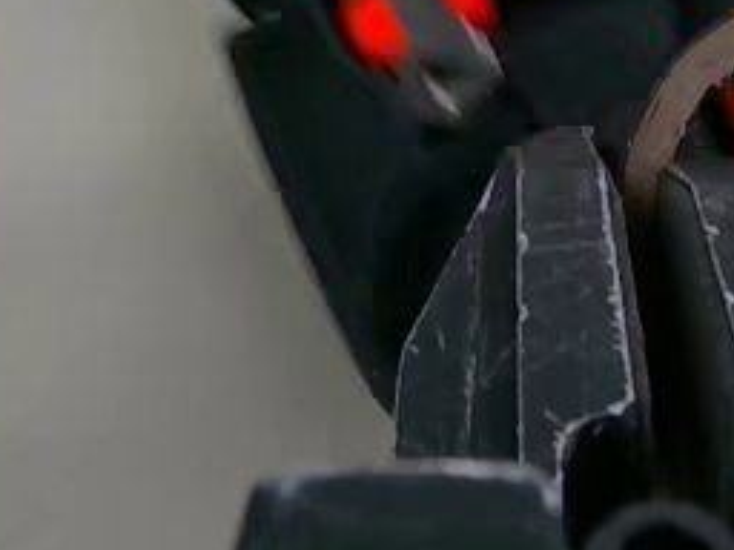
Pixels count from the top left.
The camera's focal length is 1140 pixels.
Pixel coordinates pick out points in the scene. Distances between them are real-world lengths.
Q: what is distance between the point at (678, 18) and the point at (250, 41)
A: 8.4 centimeters
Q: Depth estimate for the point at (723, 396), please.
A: The point at (723, 396) sits about 6.5 centimeters away.
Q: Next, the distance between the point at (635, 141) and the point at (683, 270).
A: It's about 2.0 centimeters.
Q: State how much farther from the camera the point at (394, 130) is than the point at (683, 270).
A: Approximately 14.3 centimeters.
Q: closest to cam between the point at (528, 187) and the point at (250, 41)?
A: It looks like the point at (528, 187) is nearer.
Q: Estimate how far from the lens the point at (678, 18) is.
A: 20.9 centimeters or so.
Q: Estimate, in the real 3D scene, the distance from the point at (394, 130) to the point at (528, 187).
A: I get 13.8 centimeters.
